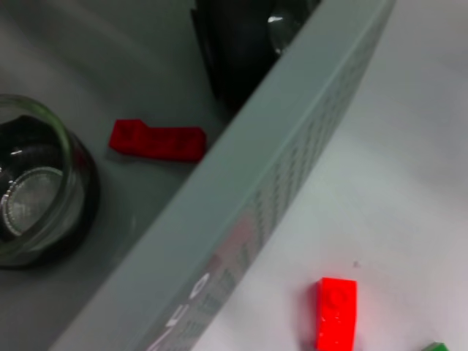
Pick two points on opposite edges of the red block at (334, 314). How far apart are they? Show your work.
Real size ≈ 1.6 cm
Edge pixels: (318, 314), (356, 315)
Size in the image = √((356 − 318)² + (315 − 314)²) = 38 px
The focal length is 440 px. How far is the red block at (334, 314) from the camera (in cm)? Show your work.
Depth = focal length × real size / size in the image = 440 × 1.6 / 38 = 18.5 cm
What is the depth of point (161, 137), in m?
0.233
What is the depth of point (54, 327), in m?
0.219
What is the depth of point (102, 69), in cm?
26.1
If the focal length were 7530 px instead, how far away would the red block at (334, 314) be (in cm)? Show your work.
Depth = focal length × real size / size in the image = 7530 × 1.6 / 38 = 317.1 cm
